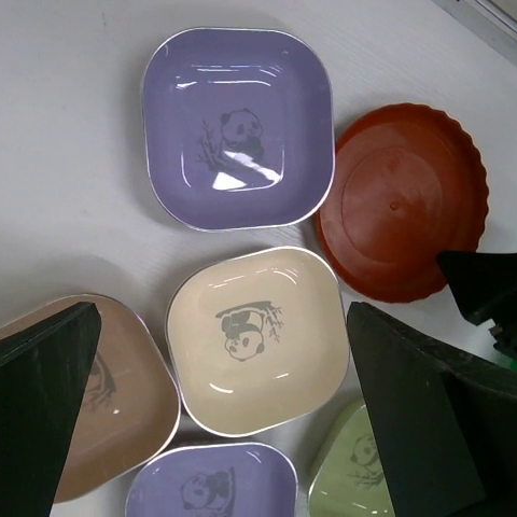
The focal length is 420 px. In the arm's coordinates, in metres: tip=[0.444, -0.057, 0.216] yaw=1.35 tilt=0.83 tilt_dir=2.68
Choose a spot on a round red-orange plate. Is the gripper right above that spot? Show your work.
Round red-orange plate: at (405, 201)
Going straight down, the gripper lands at: (168, 263)
Gap right in the image ≈ 0.214 m
Gap up in the image ≈ 0.051 m
Image right, in the arm's axes = (cos(yaw), sin(yaw)) = (cos(1.35), sin(1.35)) = (0.219, 0.976)
Image up, in the arm's axes = (-sin(yaw), cos(yaw)) = (-0.976, 0.219)
Move = gap right * image right + gap up * image up = 0.214 * (0.219, 0.976) + 0.051 * (-0.976, 0.219) = (-0.003, 0.220) m
New position = tip + move = (0.444, -0.057) + (-0.003, 0.220) = (0.441, 0.163) m
Length of the move = sqrt((-0.003)^2 + 0.220^2) = 0.220 m
Lined up (within 0.02 m)? 0.220 >= 0.02, so no
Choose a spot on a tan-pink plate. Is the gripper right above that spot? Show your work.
Tan-pink plate: at (128, 419)
Going straight down, the gripper lands at: (168, 263)
Gap right in the image ≈ -0.035 m
Gap up in the image ≈ -0.127 m
Image right, in the arm's axes = (cos(yaw), sin(yaw)) = (cos(1.35), sin(1.35)) = (0.219, 0.976)
Image up, in the arm's axes = (-sin(yaw), cos(yaw)) = (-0.976, 0.219)
Move = gap right * image right + gap up * image up = -0.035 * (0.219, 0.976) + (-0.127) * (-0.976, 0.219) = (0.116, -0.062) m
New position = tip + move = (0.444, -0.057) + (0.116, -0.062) = (0.560, -0.119) m
Length of the move = sqrt(0.116^2 + (-0.062)^2) = 0.132 m
Lined up (within 0.02 m)? 0.132 >= 0.02, so no
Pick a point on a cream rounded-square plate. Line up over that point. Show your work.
Cream rounded-square plate: at (257, 334)
Going straight down, the gripper lands at: (168, 263)
Gap right in the image ≈ 0.076 m
Gap up in the image ≈ -0.063 m
Image right, in the arm's axes = (cos(yaw), sin(yaw)) = (cos(1.35), sin(1.35)) = (0.219, 0.976)
Image up, in the arm's axes = (-sin(yaw), cos(yaw)) = (-0.976, 0.219)
Move = gap right * image right + gap up * image up = 0.076 * (0.219, 0.976) + (-0.063) * (-0.976, 0.219) = (0.078, 0.060) m
New position = tip + move = (0.444, -0.057) + (0.078, 0.060) = (0.522, 0.003) m
Length of the move = sqrt(0.078^2 + 0.060^2) = 0.098 m
Already lined up (within 0.02 m)? 0.098 >= 0.02, so no
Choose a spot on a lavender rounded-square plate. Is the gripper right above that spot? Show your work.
Lavender rounded-square plate: at (238, 110)
Going straight down, the gripper lands at: (168, 263)
Gap right in the image ≈ 0.057 m
Gap up in the image ≈ 0.121 m
Image right, in the arm's axes = (cos(yaw), sin(yaw)) = (cos(1.35), sin(1.35)) = (0.219, 0.976)
Image up, in the arm's axes = (-sin(yaw), cos(yaw)) = (-0.976, 0.219)
Move = gap right * image right + gap up * image up = 0.057 * (0.219, 0.976) + 0.121 * (-0.976, 0.219) = (-0.106, 0.082) m
New position = tip + move = (0.444, -0.057) + (-0.106, 0.082) = (0.338, 0.025) m
Length of the move = sqrt((-0.106)^2 + 0.082^2) = 0.134 m
Lined up (within 0.02 m)? 0.134 >= 0.02, so no
